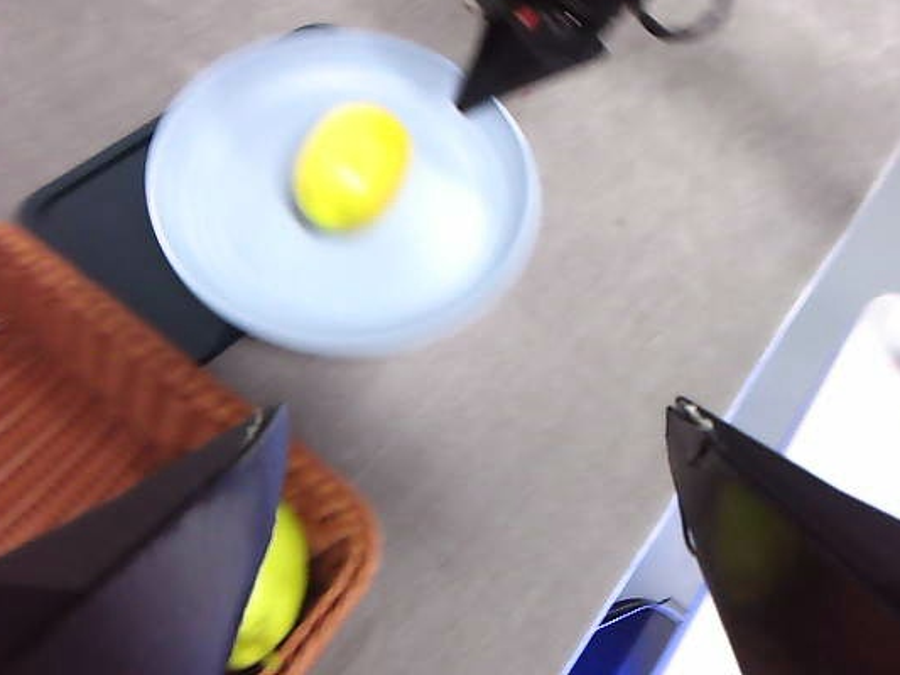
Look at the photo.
From the wrist camera's view, if the gripper slides left, is it moving toward or away from the lemon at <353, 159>?
toward
Is it true that the part of the basket at <59, 400> is anywhere but the right half of the image?
yes
Which edge of the lemon, left or right as the camera sees it, should a person grab to hold it at the end farthest from the gripper?
left
